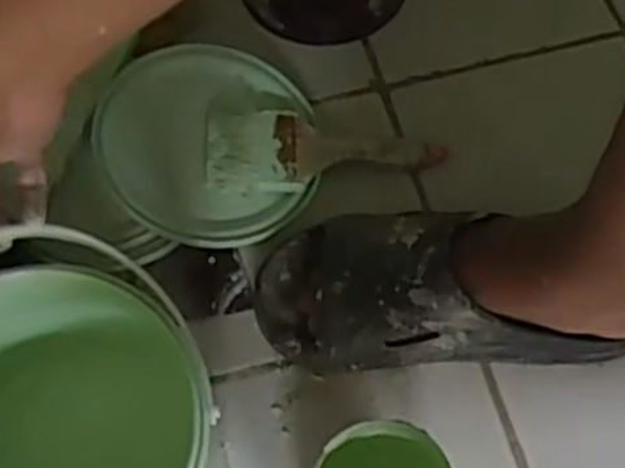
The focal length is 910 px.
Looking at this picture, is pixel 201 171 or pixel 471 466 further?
pixel 201 171

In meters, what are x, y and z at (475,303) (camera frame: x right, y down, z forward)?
(0.104, 0.044, 0.583)

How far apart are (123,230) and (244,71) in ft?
0.560

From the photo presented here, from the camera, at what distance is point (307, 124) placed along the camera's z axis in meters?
0.709

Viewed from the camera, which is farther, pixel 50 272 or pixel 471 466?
pixel 471 466

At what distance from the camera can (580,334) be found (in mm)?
613

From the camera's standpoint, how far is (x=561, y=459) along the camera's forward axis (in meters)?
0.630

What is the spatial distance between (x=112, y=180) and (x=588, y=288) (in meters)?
0.347

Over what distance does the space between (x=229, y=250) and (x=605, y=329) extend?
0.888 ft

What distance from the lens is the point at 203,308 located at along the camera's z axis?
663 millimetres

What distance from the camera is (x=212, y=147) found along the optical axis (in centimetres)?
69.2

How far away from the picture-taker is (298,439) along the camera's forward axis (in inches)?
24.47

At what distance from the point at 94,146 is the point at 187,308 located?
0.144 m

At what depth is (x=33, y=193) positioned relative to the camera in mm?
486

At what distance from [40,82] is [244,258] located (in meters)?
0.319

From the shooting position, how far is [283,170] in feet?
2.269

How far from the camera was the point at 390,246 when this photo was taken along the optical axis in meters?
0.611

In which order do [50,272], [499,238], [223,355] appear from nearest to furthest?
[50,272] < [499,238] < [223,355]

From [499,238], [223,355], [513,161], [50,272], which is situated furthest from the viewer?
[513,161]

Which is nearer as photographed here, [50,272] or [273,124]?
[50,272]

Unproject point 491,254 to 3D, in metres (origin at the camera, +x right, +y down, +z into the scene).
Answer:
(0.114, 0.013, 0.582)

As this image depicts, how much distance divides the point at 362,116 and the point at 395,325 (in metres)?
0.218

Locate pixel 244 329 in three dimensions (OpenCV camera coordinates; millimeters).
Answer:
(-50, 70, 660)
